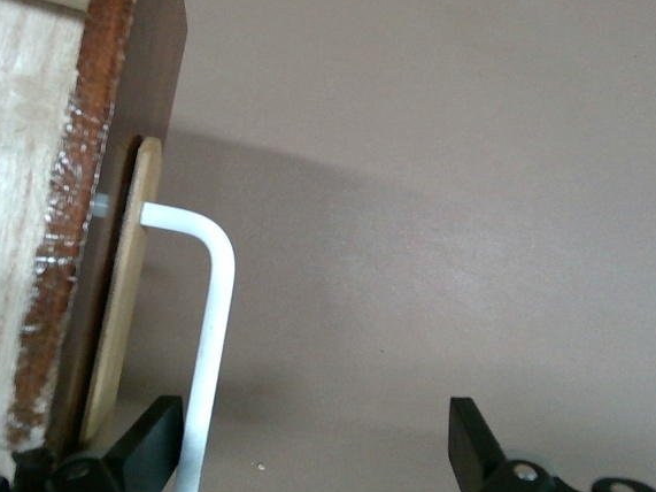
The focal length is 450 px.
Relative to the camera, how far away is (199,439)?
12.5 centimetres

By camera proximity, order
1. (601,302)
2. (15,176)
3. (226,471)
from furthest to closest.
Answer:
(601,302) → (226,471) → (15,176)

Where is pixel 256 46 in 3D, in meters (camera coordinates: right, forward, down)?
(-0.047, 0.298, -0.132)

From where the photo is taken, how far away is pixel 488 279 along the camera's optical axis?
313 mm

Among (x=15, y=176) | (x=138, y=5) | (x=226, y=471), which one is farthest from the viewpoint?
(x=226, y=471)

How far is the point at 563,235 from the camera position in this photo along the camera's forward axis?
32.5cm

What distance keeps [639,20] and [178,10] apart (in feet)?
1.232

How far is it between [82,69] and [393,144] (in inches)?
9.02

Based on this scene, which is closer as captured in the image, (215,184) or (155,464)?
(155,464)

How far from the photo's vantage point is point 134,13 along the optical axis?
0.362ft

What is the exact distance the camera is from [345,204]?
300 mm

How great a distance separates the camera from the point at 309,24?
30.5 centimetres

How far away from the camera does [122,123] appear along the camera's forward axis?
11.4 centimetres

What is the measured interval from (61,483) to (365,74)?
283 millimetres

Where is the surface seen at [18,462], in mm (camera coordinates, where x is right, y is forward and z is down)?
(-69, 101, 48)

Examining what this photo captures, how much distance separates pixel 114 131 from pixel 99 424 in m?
0.080

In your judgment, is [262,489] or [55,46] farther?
[262,489]

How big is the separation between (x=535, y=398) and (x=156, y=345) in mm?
263

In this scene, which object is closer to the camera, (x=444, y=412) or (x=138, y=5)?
(x=138, y=5)

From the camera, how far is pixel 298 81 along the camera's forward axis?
30.1cm

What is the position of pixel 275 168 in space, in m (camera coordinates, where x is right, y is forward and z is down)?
(-0.034, 0.294, -0.051)

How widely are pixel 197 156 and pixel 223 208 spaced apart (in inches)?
1.45

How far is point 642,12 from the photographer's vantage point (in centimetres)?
35.0
